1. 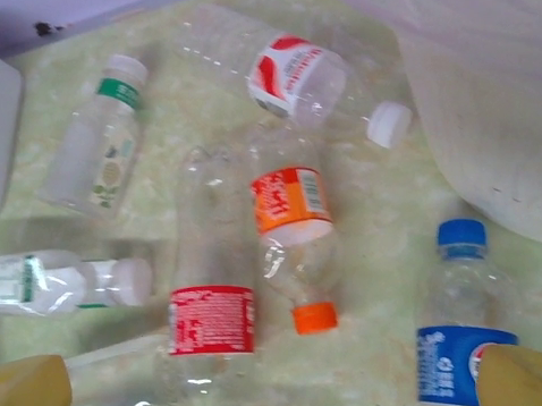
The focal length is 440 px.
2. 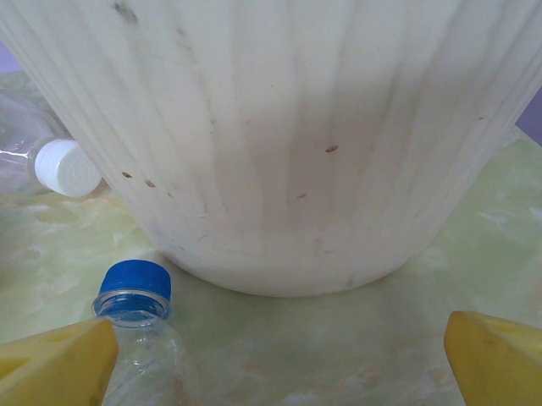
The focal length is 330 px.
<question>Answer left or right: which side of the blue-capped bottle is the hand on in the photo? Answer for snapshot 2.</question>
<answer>right</answer>
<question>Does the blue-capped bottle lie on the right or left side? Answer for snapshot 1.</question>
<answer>right</answer>
